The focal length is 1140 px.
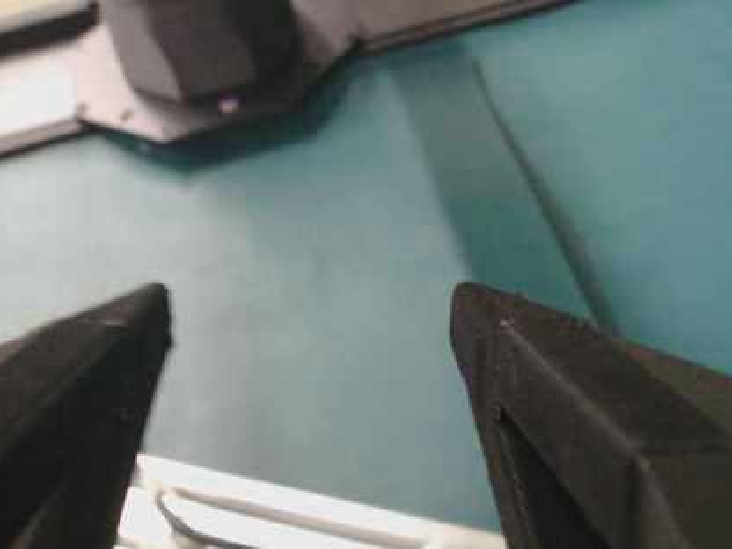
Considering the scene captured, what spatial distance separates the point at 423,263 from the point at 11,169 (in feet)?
1.025

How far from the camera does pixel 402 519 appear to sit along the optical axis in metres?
0.476

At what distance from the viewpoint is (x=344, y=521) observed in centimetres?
47.8

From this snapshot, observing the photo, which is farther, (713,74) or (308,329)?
(713,74)

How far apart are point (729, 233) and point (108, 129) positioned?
40.2 centimetres

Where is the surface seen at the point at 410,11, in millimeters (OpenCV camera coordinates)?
(32, -186, 812)

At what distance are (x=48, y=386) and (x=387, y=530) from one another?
0.384 metres

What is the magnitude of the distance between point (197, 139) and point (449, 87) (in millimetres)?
166

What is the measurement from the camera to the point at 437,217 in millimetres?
641

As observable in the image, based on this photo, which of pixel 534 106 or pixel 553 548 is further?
pixel 534 106

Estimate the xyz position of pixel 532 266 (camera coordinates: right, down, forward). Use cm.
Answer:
(8.6, -0.4, 60.0)

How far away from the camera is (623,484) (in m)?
0.090

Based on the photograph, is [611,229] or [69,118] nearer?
[611,229]

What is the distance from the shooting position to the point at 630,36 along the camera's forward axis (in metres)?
0.734

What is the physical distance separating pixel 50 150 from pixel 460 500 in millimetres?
410

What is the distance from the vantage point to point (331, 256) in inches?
24.99

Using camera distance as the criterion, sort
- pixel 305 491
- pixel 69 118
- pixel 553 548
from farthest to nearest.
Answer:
pixel 69 118
pixel 305 491
pixel 553 548

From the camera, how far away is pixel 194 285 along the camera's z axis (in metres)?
0.639

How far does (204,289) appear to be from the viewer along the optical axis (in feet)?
2.085

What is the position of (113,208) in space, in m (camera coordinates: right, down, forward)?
(-0.158, -0.041, 0.707)

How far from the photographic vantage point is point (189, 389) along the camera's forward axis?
0.582 metres

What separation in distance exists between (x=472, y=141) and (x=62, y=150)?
0.280m

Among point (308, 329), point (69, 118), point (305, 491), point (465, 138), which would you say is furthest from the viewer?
point (69, 118)
